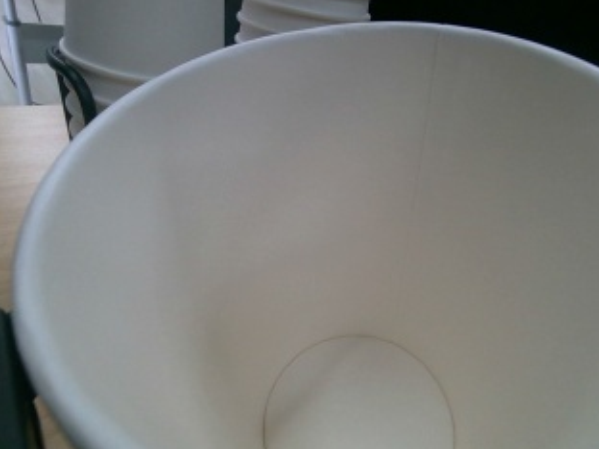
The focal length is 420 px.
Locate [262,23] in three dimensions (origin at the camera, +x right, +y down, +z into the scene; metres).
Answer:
(-0.023, -0.122, 0.253)

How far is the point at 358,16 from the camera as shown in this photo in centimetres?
25.7

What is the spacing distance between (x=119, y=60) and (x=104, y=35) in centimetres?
1.2

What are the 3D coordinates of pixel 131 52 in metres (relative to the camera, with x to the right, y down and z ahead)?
(-0.080, -0.082, 0.198)

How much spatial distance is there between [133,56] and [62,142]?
248 millimetres

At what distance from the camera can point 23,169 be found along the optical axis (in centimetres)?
35.1

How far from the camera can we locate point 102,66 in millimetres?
201

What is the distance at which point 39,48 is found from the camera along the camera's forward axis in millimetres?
1558

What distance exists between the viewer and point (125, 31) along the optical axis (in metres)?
0.193

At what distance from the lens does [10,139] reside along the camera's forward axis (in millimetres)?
387

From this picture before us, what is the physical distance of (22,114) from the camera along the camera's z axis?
1.413 ft

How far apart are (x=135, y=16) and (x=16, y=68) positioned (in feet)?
5.716

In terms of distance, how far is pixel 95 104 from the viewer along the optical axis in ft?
0.682

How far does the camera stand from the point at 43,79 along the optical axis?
2028mm

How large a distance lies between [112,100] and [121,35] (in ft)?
0.103

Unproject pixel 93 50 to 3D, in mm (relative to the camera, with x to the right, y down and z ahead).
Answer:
(-99, -83, 199)
